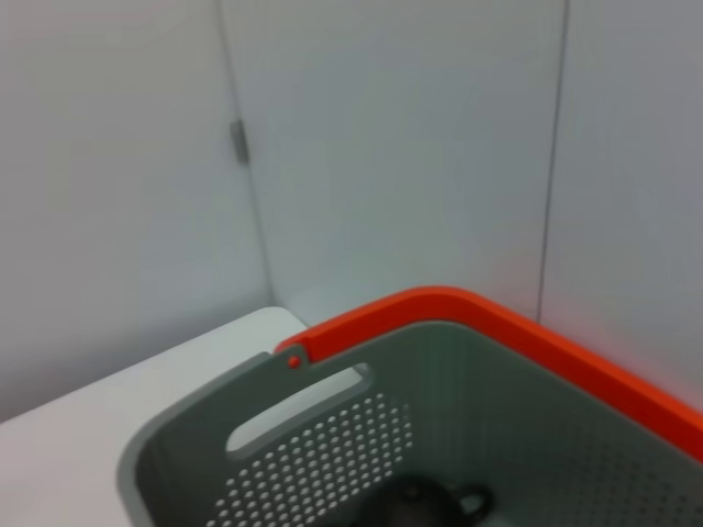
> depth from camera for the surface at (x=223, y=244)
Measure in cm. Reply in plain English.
The distance from the camera to the surface at (x=223, y=244) is 74.9 cm.
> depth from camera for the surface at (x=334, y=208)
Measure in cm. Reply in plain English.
The distance from the camera to the surface at (x=334, y=208) is 62.1 cm.
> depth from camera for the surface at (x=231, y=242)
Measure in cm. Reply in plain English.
The distance from the camera to the surface at (x=231, y=242) is 75.2 cm.
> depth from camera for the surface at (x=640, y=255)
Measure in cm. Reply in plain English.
The distance from the camera to the surface at (x=640, y=255) is 36.5 cm.
